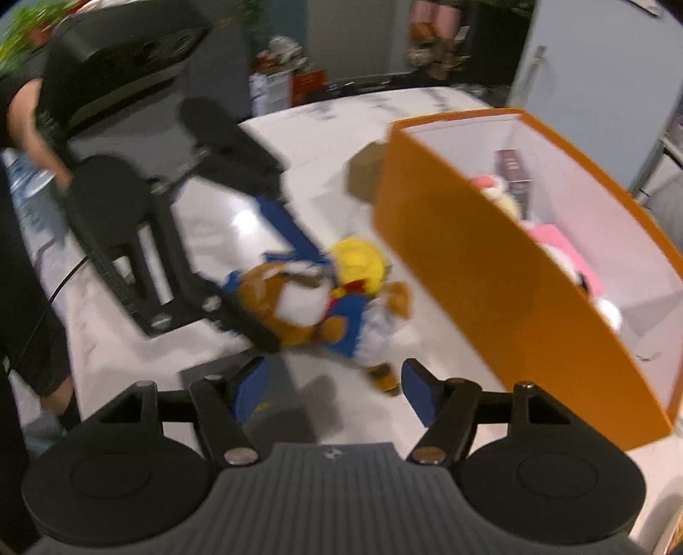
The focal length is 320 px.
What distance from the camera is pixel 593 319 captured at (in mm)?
135

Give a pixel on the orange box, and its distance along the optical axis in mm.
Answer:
(512, 282), 183 mm

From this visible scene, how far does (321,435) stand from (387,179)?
0.678 feet

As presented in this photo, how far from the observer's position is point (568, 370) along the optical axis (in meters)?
0.162

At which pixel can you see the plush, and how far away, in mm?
(316, 299), 202 mm

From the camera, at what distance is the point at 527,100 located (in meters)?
1.418

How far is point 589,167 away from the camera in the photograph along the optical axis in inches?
9.77

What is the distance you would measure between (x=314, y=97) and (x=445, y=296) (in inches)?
77.72

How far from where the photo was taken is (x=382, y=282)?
0.261 m

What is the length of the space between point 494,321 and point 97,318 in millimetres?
345

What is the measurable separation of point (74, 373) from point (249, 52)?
1.821 meters

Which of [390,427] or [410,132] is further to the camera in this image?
[410,132]

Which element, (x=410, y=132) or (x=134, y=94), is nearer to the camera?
(x=134, y=94)

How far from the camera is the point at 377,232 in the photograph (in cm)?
30.7

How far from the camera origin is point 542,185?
1.029 ft

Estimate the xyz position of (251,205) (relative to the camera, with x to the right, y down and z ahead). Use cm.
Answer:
(-9.1, -8.9, 32.7)

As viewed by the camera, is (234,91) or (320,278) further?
(234,91)

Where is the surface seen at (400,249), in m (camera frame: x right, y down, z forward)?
(0.058, -0.036, 0.285)

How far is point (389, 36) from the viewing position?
6.596 ft
